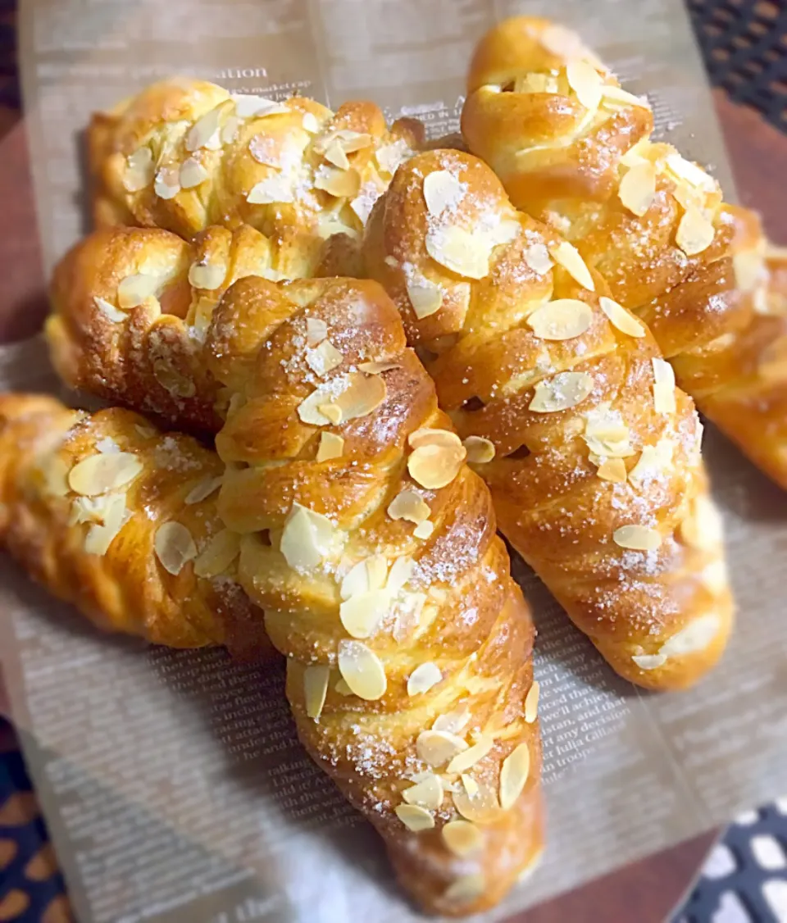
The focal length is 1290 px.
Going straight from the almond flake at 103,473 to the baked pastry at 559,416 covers 0.100m.
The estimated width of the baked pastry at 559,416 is 0.047m.
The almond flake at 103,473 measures 0.008m across.
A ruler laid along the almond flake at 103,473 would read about 0.016m.
